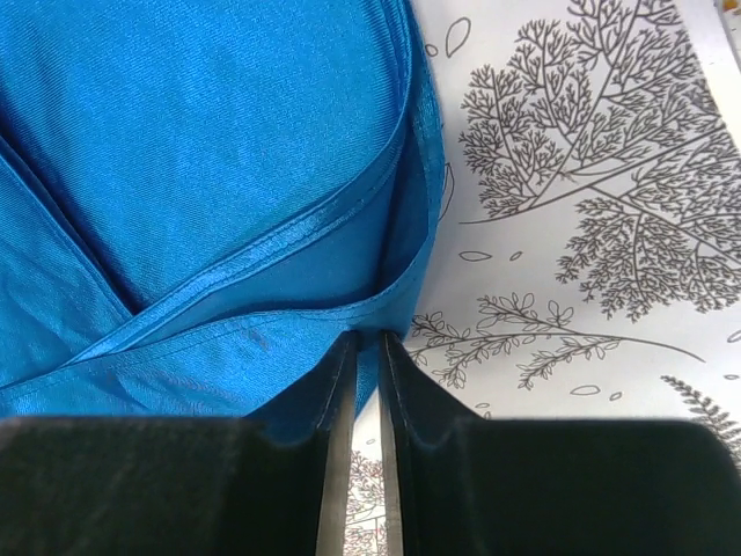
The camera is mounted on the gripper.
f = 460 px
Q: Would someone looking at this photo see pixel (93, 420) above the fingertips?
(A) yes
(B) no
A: B
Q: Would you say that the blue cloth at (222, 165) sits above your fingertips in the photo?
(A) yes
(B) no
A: A
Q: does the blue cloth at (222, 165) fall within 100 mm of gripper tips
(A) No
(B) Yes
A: B
